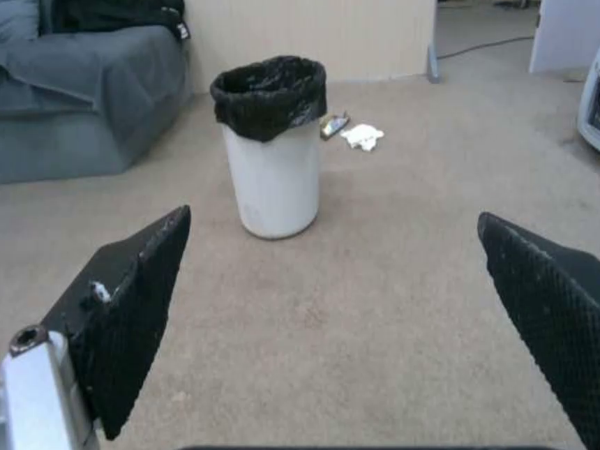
what is distance of the point at <402, 112> to the camera
Reply in plain English.
Answer: Seen from the camera, the point at <402, 112> lies at a depth of 132.1 cm.
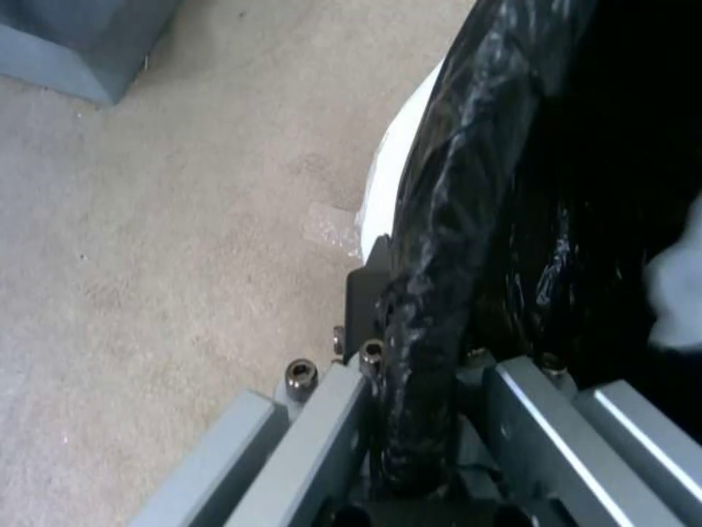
what is distance of the point at <298, 99> to the camera
Reply in plain English.
Answer: Seen from the camera, the point at <298, 99> lies at a depth of 56.0 cm.
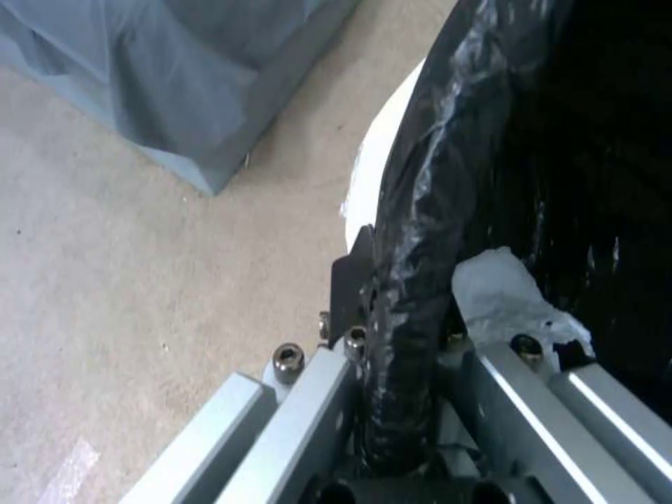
what is distance of the point at <27, 72> to the camera
Reply in plain English.
Answer: Seen from the camera, the point at <27, 72> lies at a depth of 92.5 cm.
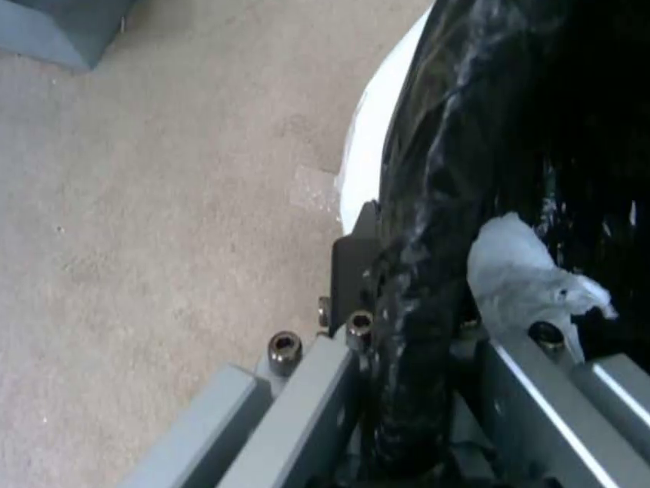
what is distance of the point at <17, 398> to the camera
Reply in plain English.
Answer: Seen from the camera, the point at <17, 398> lies at a depth of 46.3 cm.
